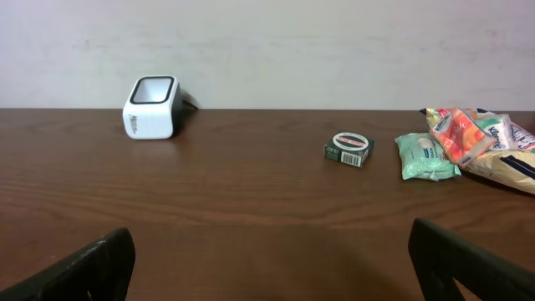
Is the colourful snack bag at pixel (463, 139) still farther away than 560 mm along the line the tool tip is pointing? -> No.
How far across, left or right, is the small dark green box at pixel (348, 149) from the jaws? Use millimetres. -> 128 mm to the right.
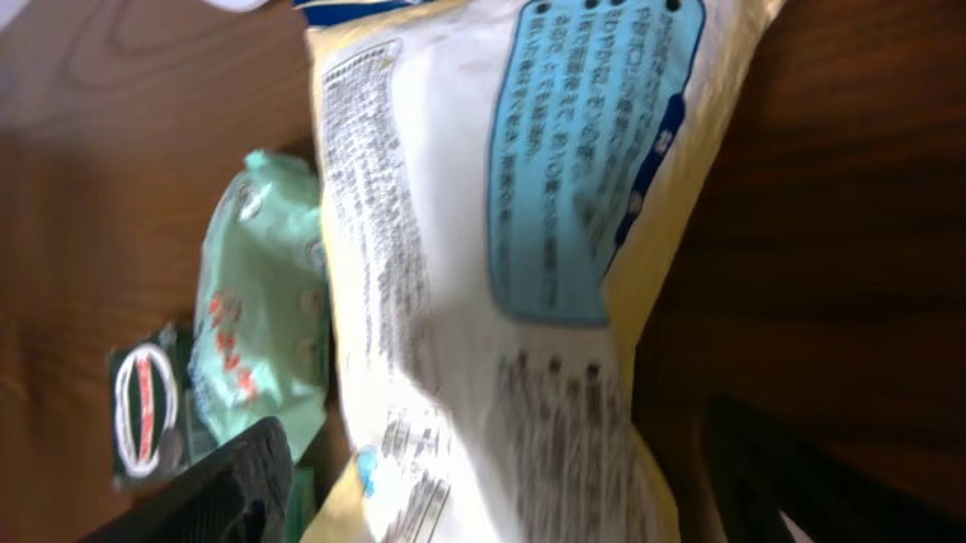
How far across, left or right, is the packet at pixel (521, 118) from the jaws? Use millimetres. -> 7 mm to the right.
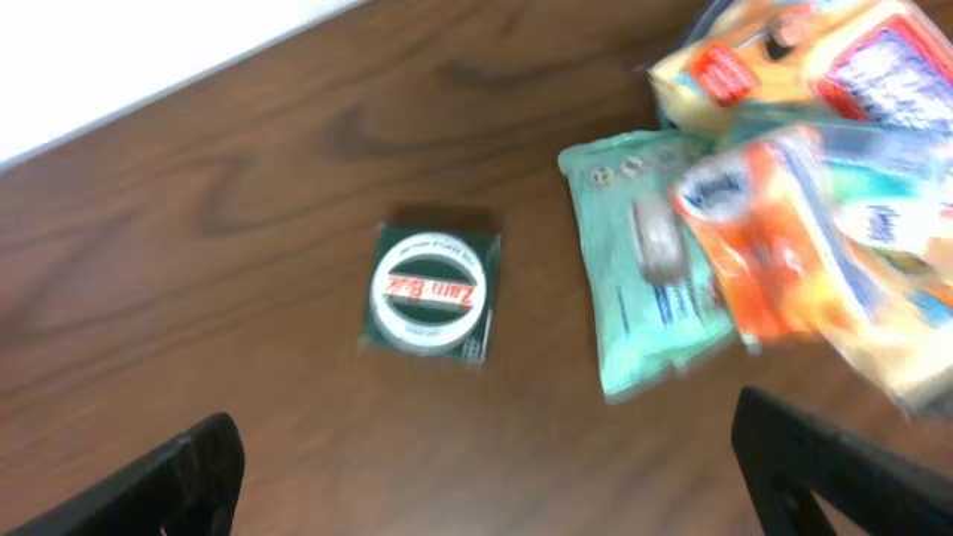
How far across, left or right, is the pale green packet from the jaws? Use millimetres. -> 86 mm to the right.
